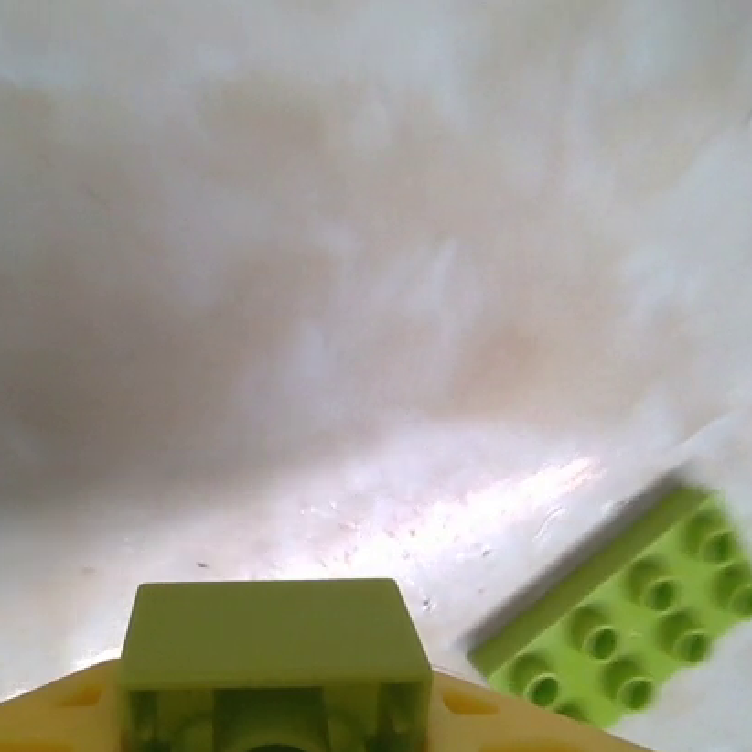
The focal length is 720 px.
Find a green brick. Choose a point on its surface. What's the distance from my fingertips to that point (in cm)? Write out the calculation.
Where the fingertips would meet: pixel (275, 704), depth ≈ 9.4 cm
Green brick: pixel (275, 696), depth ≈ 7.5 cm
Ahead = object depth - fingertip depth = 7.5 - 9.4 = -1.9 cm
Right of the fingertips ≈ 0.0 cm
Down from the fingertips ≈ -0.8 cm
Straight-line distance = √(ahead² + right² + down²) = √((-1.9)² + 0.0² + (-0.8)²) = 2.1 cm
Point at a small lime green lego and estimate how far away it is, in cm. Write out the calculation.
Pixel: (637, 613)
Opposite edges: (582, 564), (671, 673)
Span in the image = √((671 - 582)² + (673 - 564)²) = 141 px
Actual span ≈ 3.0 cm
Depth = focal length × actual span / span in the image = 720 × 3.0 / 141 = 15.3 cm
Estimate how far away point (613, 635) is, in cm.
15.0
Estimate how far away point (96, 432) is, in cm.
13.4
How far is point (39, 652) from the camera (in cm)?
14.0
